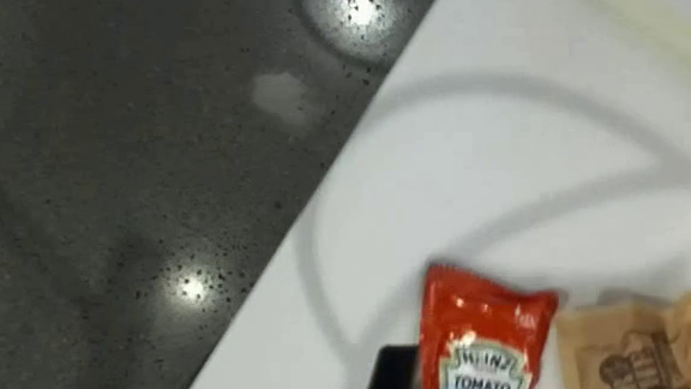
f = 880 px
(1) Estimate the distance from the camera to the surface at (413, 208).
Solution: 255 millimetres
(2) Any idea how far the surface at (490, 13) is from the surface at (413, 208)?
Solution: 58 millimetres
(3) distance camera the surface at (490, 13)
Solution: 240 millimetres
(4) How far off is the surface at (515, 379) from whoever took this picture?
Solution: 254 millimetres
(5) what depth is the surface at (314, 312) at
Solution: 267 millimetres
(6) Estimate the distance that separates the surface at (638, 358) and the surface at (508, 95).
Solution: 83 millimetres
